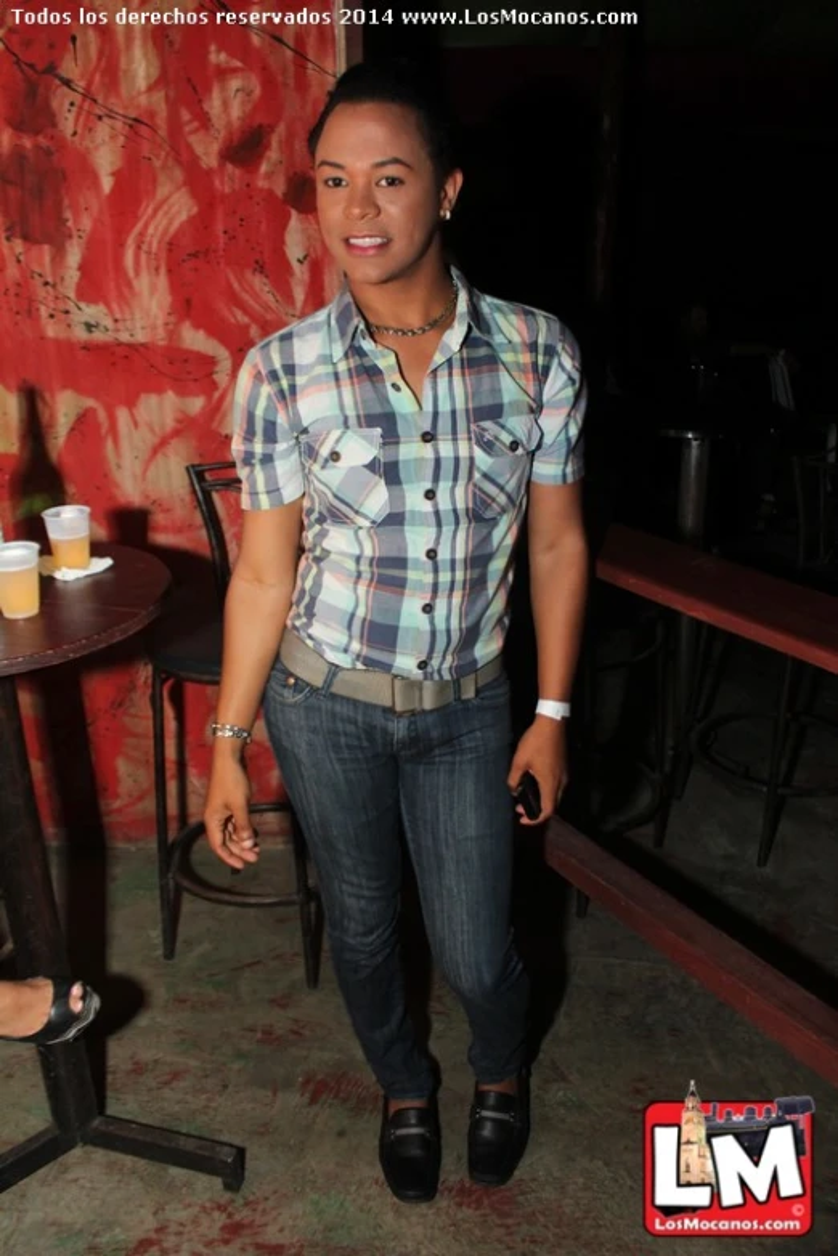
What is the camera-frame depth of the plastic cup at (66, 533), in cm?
213.1
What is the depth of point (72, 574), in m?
2.172
